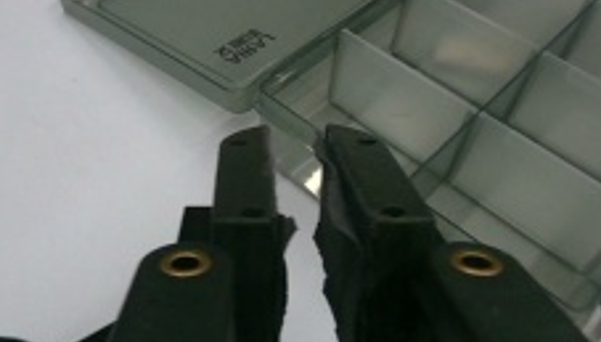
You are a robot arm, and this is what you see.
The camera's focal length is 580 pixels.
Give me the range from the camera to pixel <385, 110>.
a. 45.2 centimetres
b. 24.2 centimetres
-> b. 24.2 centimetres
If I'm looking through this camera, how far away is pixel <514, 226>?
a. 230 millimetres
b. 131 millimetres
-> a. 230 millimetres
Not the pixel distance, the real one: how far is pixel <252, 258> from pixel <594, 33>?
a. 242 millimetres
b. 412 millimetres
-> a. 242 millimetres
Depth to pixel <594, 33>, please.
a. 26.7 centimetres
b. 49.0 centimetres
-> a. 26.7 centimetres
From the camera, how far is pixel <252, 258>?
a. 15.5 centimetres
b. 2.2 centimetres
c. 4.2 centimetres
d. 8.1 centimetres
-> d. 8.1 centimetres
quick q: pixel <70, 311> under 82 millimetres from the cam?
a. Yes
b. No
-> b. No
